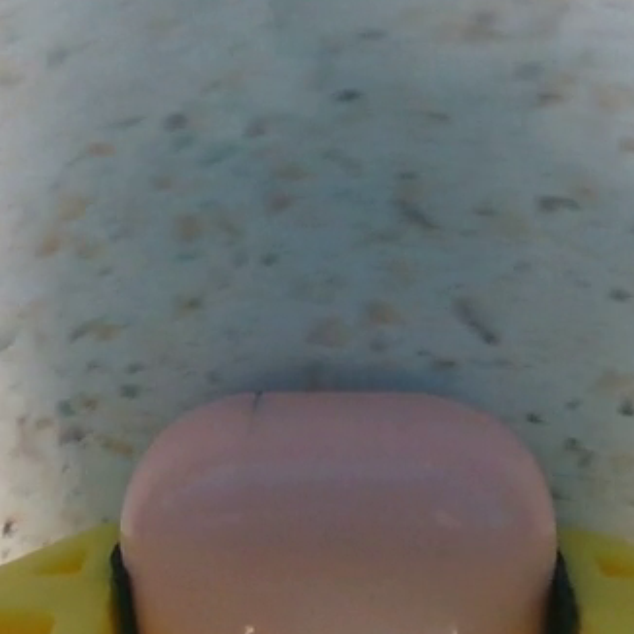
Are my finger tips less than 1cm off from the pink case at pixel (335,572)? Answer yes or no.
no
